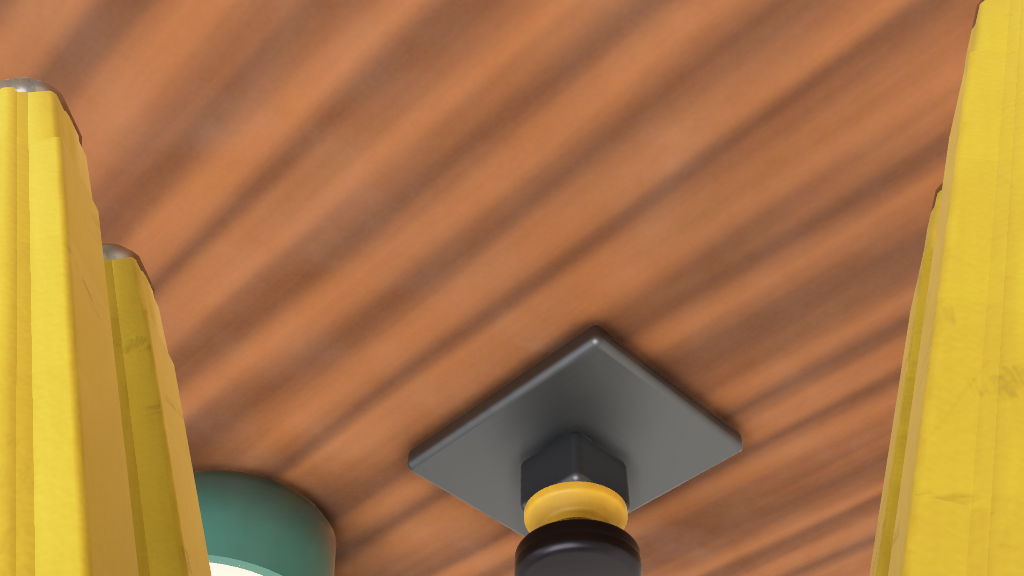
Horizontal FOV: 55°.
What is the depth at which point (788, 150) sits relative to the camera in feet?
1.124

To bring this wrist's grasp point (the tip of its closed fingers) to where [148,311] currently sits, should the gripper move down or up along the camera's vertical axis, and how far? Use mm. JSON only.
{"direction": "down", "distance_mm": 23}

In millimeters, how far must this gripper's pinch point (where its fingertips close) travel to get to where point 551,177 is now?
207

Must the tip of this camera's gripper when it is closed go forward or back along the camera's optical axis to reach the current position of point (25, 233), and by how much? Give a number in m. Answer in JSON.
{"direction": "back", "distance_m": 0.039}

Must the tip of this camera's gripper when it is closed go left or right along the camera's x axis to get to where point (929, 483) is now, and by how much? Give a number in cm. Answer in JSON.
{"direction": "right", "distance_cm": 3.0}

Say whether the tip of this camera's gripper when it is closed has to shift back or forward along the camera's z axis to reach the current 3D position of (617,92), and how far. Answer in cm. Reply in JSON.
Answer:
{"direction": "forward", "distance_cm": 18.2}

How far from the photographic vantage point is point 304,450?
17.94 inches

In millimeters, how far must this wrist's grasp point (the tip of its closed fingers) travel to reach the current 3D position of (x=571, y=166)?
205

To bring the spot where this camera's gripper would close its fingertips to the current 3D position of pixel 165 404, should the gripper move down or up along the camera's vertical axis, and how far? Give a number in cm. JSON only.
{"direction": "down", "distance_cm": 3.5}

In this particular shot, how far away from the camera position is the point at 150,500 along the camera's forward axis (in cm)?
11.6

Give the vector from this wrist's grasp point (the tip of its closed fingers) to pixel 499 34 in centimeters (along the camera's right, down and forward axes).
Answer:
(-0.5, -6.3, 16.9)

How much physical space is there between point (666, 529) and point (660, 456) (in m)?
0.075

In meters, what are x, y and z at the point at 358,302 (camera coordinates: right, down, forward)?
(-0.062, 0.006, 0.393)

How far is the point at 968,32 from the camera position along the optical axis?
31.2 centimetres

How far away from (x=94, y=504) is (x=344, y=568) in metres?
0.463

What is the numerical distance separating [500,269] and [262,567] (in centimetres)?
17.6

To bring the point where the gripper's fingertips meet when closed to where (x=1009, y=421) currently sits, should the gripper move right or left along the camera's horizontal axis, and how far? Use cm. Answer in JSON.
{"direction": "right", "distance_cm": 3.7}

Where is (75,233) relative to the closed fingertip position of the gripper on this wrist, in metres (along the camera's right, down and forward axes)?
(-0.050, 0.013, -0.035)

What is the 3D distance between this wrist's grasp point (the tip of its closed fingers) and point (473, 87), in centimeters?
18.8

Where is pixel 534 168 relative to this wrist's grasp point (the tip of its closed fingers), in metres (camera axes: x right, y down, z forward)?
(0.007, -0.024, 0.203)
